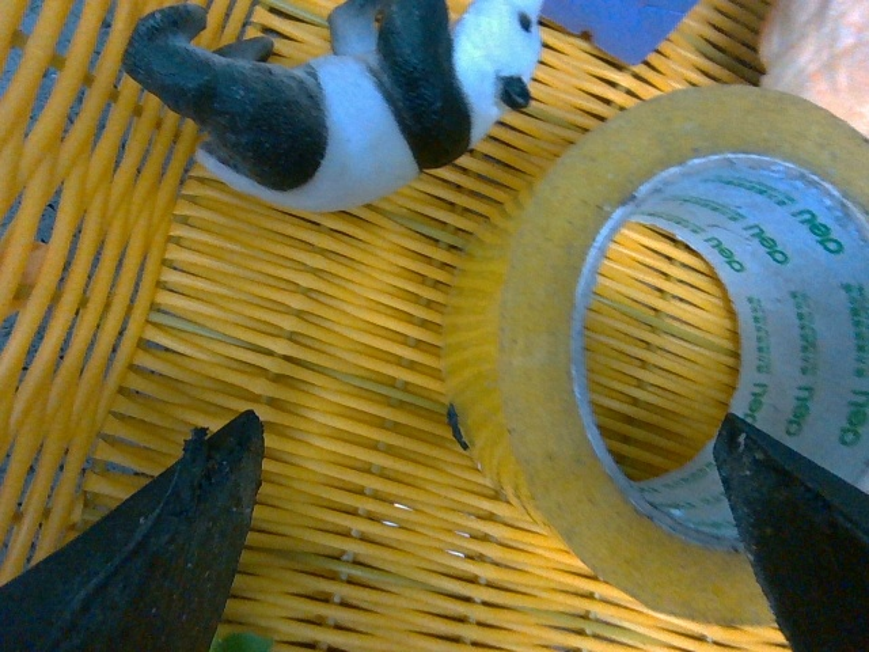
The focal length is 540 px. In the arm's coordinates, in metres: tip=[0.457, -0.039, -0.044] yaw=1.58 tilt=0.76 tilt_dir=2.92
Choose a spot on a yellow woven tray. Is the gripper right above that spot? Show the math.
Yellow woven tray: pixel (170, 311)
Going straight down, the gripper lands at: (488, 433)
Offset right in the picture ≈ -0.068 m
Offset up in the picture ≈ 0.029 m
Picture right, in the arm's axes = (cos(yaw), sin(yaw)) = (cos(1.58), sin(1.58)) = (-0.009, 1.000)
Picture up, in the arm's axes = (-sin(yaw), cos(yaw)) = (-1.000, -0.009)
Move = offset right · picture right + offset up · picture up = -0.068 · (-0.009, 1.000) + 0.029 · (-1.000, -0.009) = (-0.028, -0.068) m
New position = tip + move = (0.457, -0.039) + (-0.028, -0.068) = (0.429, -0.107) m
Length of the move = √((-0.028)² + (-0.068)²) = 0.074 m
Lined up (within 0.02 m)? 0.074 ≥ 0.02, so no
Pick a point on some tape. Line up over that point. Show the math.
Tape: pixel (750, 173)
Going straight down, the gripper lands at: (488, 433)
Offset right in the picture ≈ 0.054 m
Offset up in the picture ≈ 0.056 m
Picture right, in the arm's axes = (cos(yaw), sin(yaw)) = (cos(1.58), sin(1.58)) = (-0.009, 1.000)
Picture up, in the arm's axes = (-sin(yaw), cos(yaw)) = (-1.000, -0.009)
Move = offset right · picture right + offset up · picture up = 0.054 · (-0.009, 1.000) + 0.056 · (-1.000, -0.009) = (-0.056, 0.053) m
New position = tip + move = (0.457, -0.039) + (-0.056, 0.053) = (0.401, 0.014) m
Length of the move = √((-0.056)² + 0.053²) = 0.077 m
Lined up before the move (within 0.02 m)? 0.077 ≥ 0.02, so no
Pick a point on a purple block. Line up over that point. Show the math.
Purple block: pixel (626, 27)
Going straight down, the gripper lands at: (488, 433)
Offset right in the picture ≈ 0.043 m
Offset up in the picture ≈ 0.110 m
Picture right, in the arm's axes = (cos(yaw), sin(yaw)) = (cos(1.58), sin(1.58)) = (-0.009, 1.000)
Picture up, in the arm's axes = (-sin(yaw), cos(yaw)) = (-1.000, -0.009)
Move = offset right · picture right + offset up · picture up = 0.043 · (-0.009, 1.000) + 0.110 · (-1.000, -0.009) = (-0.110, 0.042) m
New position = tip + move = (0.457, -0.039) + (-0.110, 0.042) = (0.347, 0.003) m
Length of the move = √((-0.110)² + 0.042²) = 0.118 m
Lined up before the move (within 0.02 m)? 0.118 ≥ 0.02, so no
